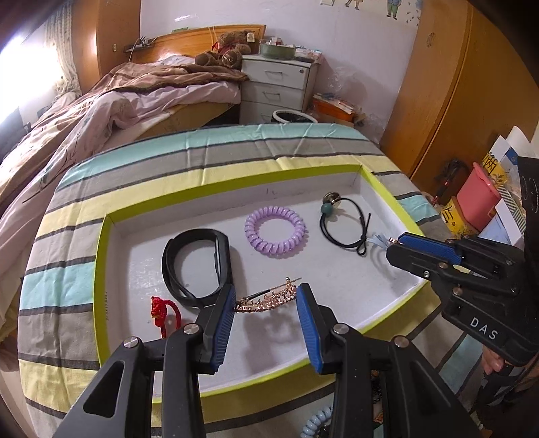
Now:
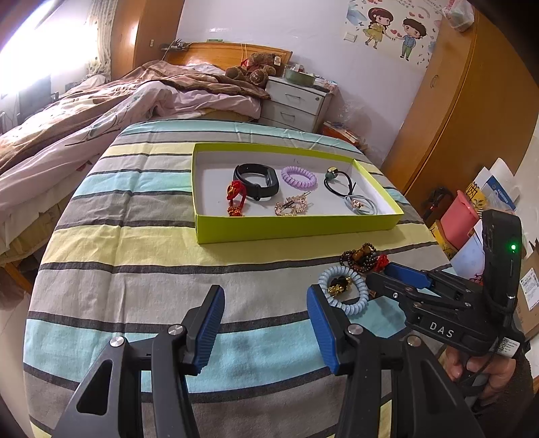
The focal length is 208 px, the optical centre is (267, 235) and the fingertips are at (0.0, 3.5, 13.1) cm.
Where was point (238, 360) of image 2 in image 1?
out of view
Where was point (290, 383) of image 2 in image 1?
out of view
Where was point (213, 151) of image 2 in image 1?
[138, 215]
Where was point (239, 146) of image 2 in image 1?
[176, 196]
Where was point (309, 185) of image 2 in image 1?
[292, 245]
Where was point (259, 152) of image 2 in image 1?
[210, 195]
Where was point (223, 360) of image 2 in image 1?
out of view
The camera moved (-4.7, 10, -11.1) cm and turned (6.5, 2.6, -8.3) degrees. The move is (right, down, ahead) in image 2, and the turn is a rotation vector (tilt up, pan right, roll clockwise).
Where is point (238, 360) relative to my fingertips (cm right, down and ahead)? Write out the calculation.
Match in image 1: out of view, so can't triangulate
Depth ≈ 12.3 cm
Right of the camera ≈ -2.0 cm
Down from the camera ≈ 8.5 cm
From the fingertips = (right, down, depth) - fingertips = (-2.0, 8.5, 12.3) - (0.0, 3.5, 13.1) = (-2.0, 5.0, -0.8) cm
Would closing now pinch that exact spot? no
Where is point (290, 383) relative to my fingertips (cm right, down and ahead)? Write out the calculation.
Match in image 1: out of view, so can't triangulate
Depth ≈ 11.7 cm
Right of the camera ≈ 1.6 cm
Down from the camera ≈ 10.3 cm
From the fingertips = (right, down, depth) - fingertips = (1.6, 10.3, 11.7) - (0.0, 3.5, 13.1) = (1.6, 6.8, -1.4) cm
Would closing now pinch that exact spot? no
